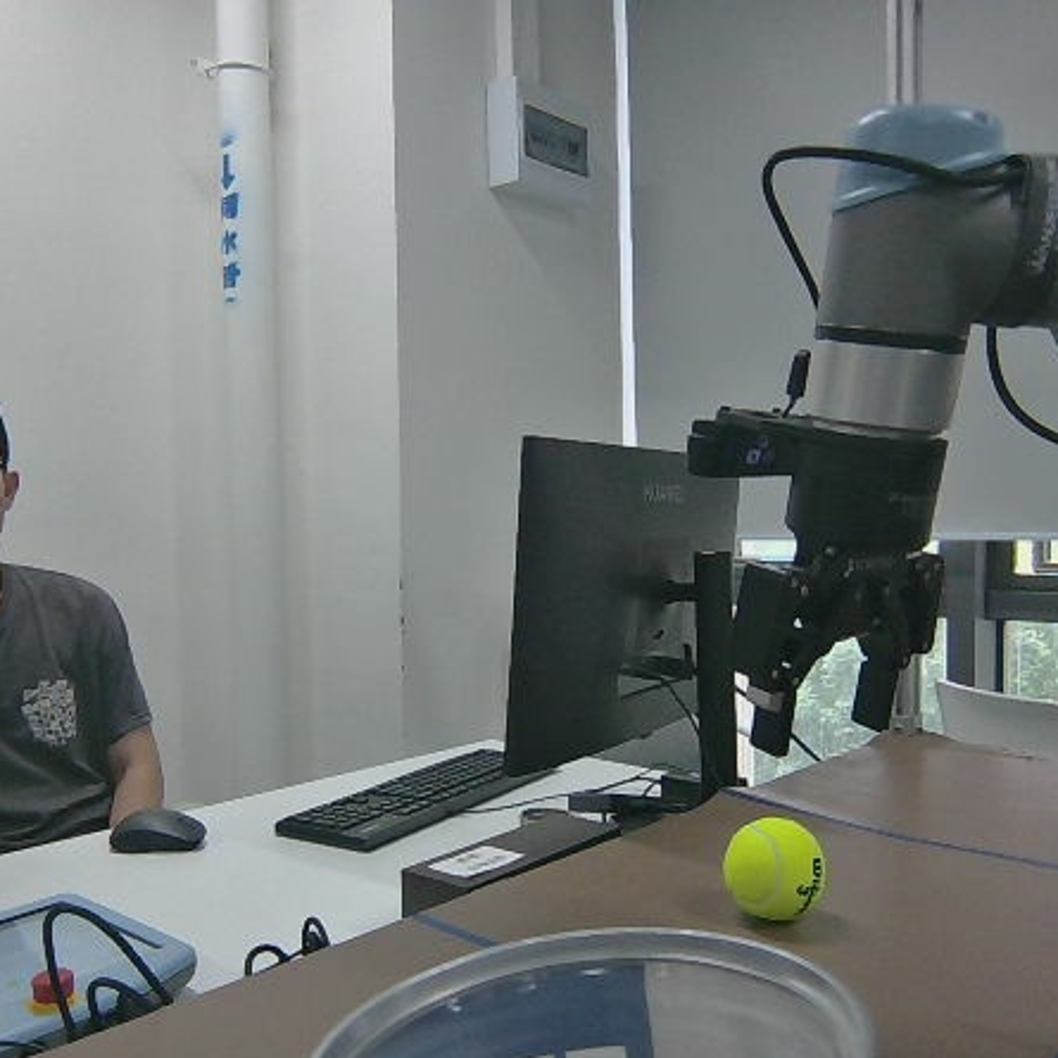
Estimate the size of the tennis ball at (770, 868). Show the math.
Real size ≈ 6.6 cm
Edges: (723, 868), (823, 868)
Apparent size = 823 - 723 = 100 px
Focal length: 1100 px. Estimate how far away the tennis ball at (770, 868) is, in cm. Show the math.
Depth = focal length · real size / apparent size = 1100 · 6.6 / 100 = 72.6 cm
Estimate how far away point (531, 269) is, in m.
2.686
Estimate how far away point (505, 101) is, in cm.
254.7
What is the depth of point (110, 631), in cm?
170.1
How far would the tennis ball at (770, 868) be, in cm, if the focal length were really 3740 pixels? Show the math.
Depth = focal length · real size / apparent size = 3740 · 6.6 / 100 = 246.8 cm
